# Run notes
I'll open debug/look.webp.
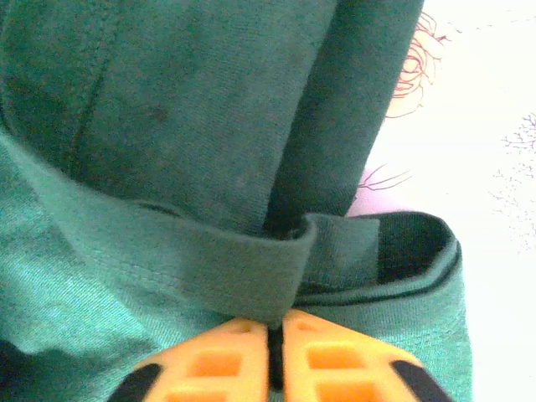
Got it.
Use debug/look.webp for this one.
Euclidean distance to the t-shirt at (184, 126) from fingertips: 6.2 centimetres.
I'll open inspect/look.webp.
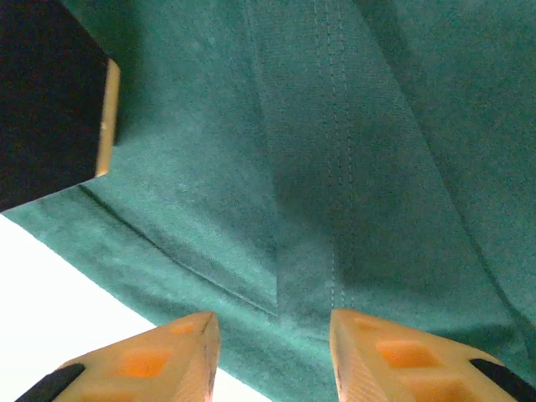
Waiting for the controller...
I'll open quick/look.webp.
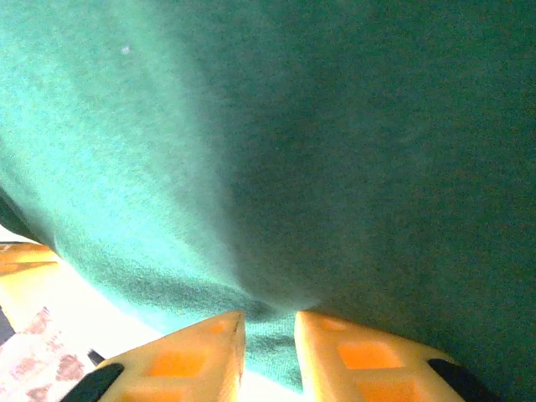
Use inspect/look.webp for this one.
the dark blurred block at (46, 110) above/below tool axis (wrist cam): Up by 5.8 centimetres.
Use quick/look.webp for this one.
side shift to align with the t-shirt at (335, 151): Right by 1.2 centimetres.
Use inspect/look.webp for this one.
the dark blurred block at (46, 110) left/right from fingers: Left by 5.6 centimetres.
